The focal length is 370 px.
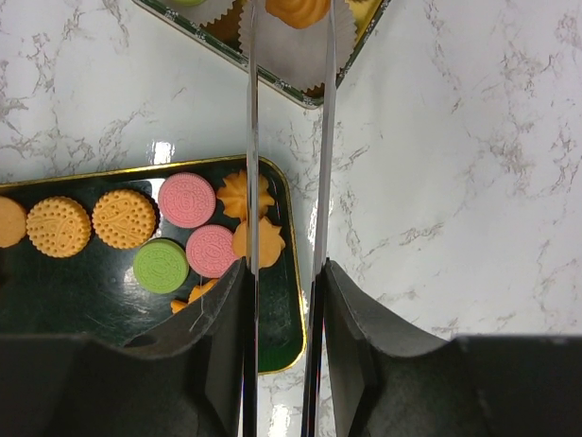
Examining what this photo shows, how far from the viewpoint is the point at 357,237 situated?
312 mm

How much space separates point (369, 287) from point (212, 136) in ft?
0.600

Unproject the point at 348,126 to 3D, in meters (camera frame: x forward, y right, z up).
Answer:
(0.294, 0.046, 0.073)

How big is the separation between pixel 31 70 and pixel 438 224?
0.346m

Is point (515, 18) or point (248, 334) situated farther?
point (515, 18)

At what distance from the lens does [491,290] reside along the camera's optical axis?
1.067 ft

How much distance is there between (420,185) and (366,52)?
0.376ft

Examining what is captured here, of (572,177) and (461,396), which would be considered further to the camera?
(572,177)

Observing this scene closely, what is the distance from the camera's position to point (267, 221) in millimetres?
288

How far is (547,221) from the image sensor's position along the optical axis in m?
0.315

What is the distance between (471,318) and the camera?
1.083 ft

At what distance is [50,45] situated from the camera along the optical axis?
276 mm

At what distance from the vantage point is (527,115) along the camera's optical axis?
29.6 cm

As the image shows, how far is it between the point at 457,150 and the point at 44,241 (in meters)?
0.340

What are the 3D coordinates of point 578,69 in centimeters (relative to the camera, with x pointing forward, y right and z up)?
(29.0, 22.8, 11.8)

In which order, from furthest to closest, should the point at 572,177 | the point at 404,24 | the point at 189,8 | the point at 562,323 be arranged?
the point at 562,323 → the point at 572,177 → the point at 404,24 → the point at 189,8

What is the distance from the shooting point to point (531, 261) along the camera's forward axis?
1.053 feet

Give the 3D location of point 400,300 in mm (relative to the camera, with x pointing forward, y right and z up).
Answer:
(325, 96, -72)

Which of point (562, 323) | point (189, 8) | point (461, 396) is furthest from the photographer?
point (562, 323)

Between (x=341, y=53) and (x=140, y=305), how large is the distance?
0.840ft

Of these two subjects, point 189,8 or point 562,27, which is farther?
point 562,27

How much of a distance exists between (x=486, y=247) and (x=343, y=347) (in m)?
0.280

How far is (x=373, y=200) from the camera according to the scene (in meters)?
0.306
